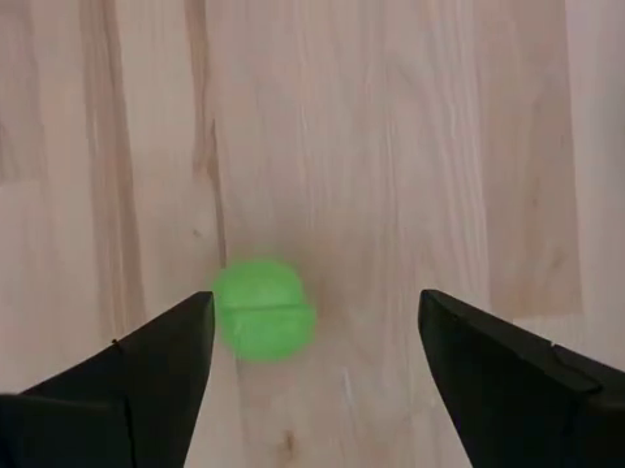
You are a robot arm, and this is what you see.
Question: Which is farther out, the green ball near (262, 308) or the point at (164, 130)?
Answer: The point at (164, 130).

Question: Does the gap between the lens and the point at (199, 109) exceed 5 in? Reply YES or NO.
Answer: YES.

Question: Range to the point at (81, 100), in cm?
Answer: 21.7 cm.

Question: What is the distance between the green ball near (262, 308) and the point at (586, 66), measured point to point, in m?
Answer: 0.208 m.

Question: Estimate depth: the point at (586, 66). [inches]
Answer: 9.1 in.

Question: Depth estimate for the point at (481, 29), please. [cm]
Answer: 22.7 cm.

